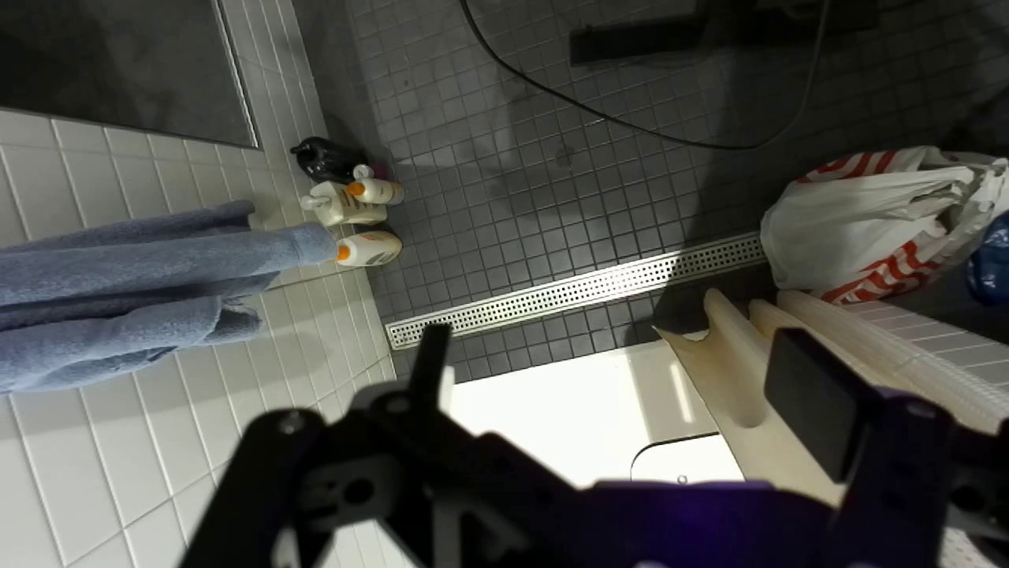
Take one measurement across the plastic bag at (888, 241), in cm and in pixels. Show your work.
Real size ≈ 26.7 cm
Edges: (878, 151), (895, 294)
Size in pixels = √((895 - 878)² + (294 - 151)²) = 144 px
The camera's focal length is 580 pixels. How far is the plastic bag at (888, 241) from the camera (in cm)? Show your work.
Depth = focal length · real size / size in pixels = 580 · 26.7 / 144 = 107.5 cm
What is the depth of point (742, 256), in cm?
128.4
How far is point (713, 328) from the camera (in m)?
1.19
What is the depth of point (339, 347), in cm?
127.8
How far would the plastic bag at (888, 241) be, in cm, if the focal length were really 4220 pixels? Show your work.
Depth = focal length · real size / size in pixels = 4220 · 26.7 / 144 = 782.5 cm
